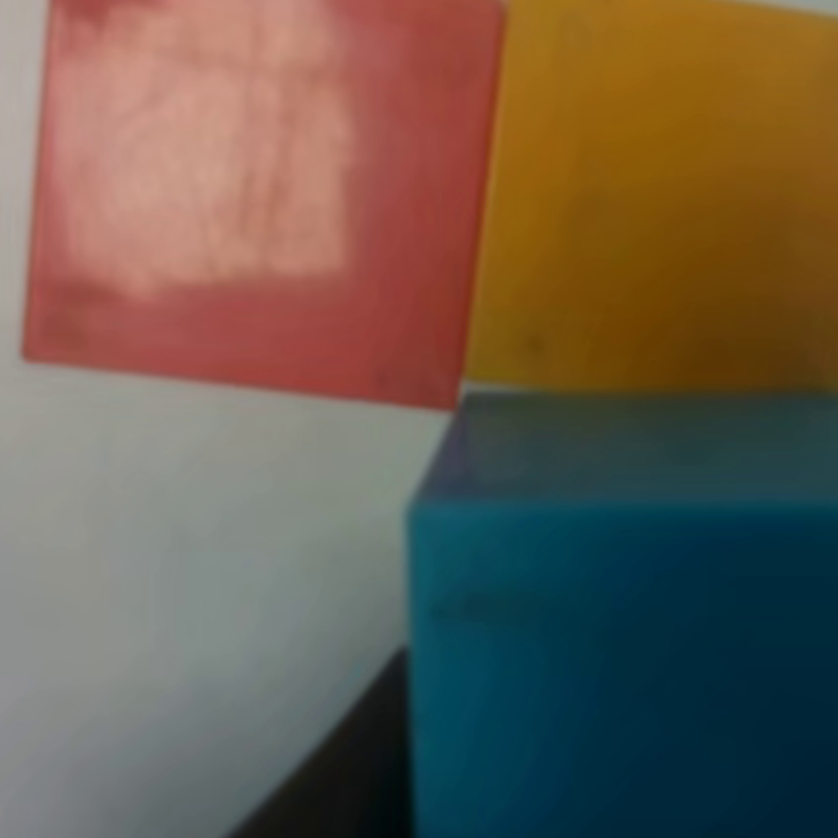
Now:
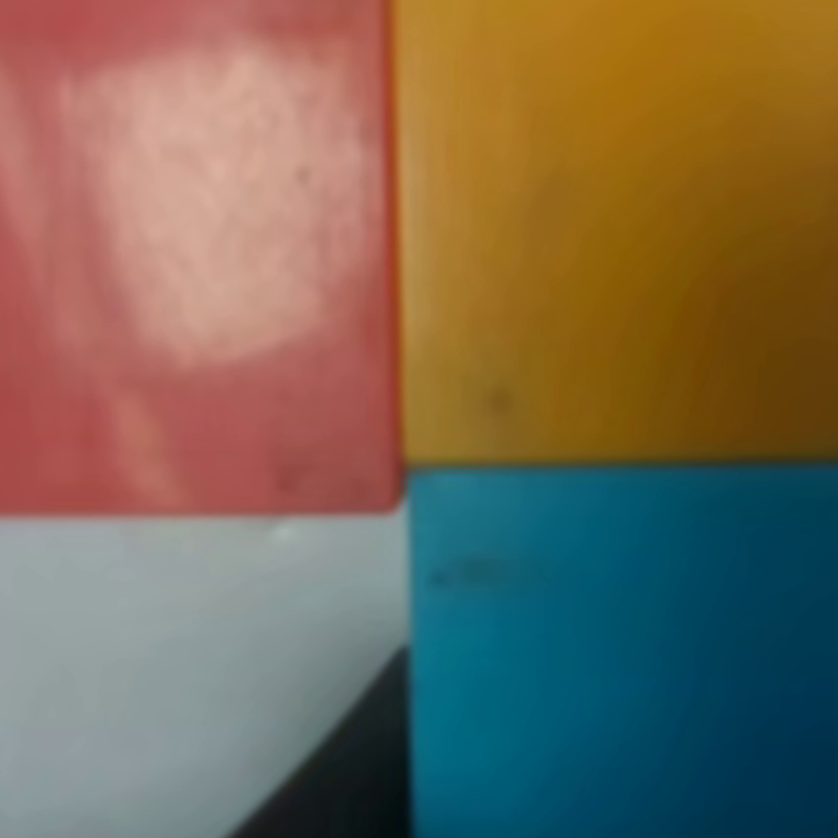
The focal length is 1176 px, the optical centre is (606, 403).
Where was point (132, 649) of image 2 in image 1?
[233, 408]
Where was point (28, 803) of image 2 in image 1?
[131, 517]
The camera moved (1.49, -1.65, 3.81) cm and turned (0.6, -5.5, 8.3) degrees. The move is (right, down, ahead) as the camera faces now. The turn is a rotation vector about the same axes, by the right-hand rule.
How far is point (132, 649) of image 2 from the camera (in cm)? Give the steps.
Match in image 1: (233, 408)
Lens distortion: small
Corrected for the turn = (233, 408) rotated by (-0.6, 5.5, -8.3) degrees = (359, 464)
Disparity in x = 359 - 132 = 227 px
Pixels from centre = 359 - 606 = -247 px
Depth = (focal length * move right - pixels from centre * move ahead) / disparity = (1176 * 1.49 - (-247) * 3.81) / 227 = (1752.24 - (-941.07)) / 227 = 2693.31 / 227 = 11.9 cm
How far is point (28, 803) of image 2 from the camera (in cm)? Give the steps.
Match in image 1: (131, 517)
Lens distortion: small
Corrected for the turn = (131, 517) rotated by (-0.6, 5.5, -8.3) degrees = (278, 583)
Disparity in x = 278 - 28 = 250 px
Pixels from centre = 278 - 606 = -328 px
Depth = (focal length * move right - pixels from centre * move ahead) / disparity = (1176 * 1.49 - (-328) * 3.81) / 250 = (1752.24 - (-1249.68)) / 250 = 3001.92 / 250 = 12.0 cm
